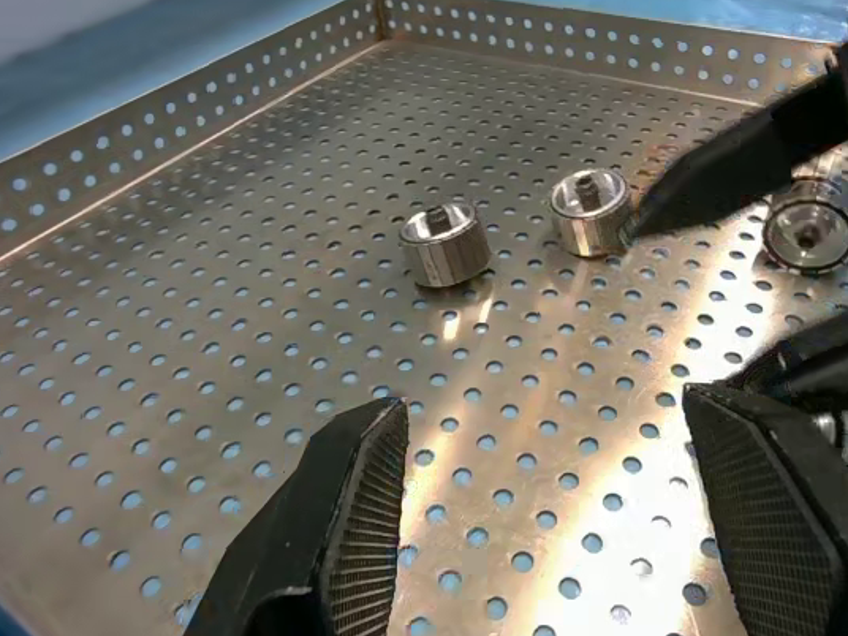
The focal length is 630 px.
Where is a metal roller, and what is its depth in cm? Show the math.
Position in the image: (443, 241)
Opposite edges: (405, 258), (483, 232)
Size in pixels = √((483 − 405)² + (258 − 232)²) = 82 px
Actual size ≈ 3.7 cm
Distance from the camera = focal length × actual size / size in pixels = 630 × 3.7 / 82 = 28.4 cm
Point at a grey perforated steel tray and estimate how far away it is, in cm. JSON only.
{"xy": [196, 290], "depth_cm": 29.7}
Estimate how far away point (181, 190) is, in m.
0.359
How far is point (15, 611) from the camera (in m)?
0.192
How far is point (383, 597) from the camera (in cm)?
8.2
